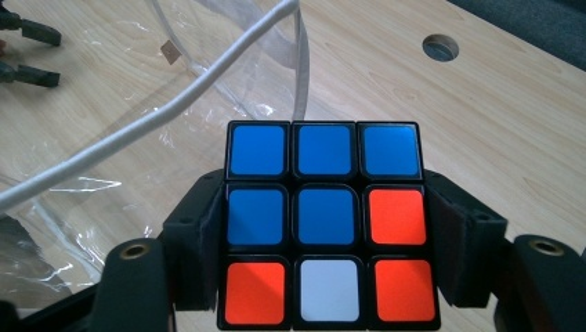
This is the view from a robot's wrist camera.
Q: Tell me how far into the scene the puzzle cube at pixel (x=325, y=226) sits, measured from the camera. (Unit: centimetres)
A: 8.2 cm
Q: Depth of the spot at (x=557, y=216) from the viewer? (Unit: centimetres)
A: 31.8 cm
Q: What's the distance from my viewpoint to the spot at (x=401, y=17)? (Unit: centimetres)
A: 42.5 cm
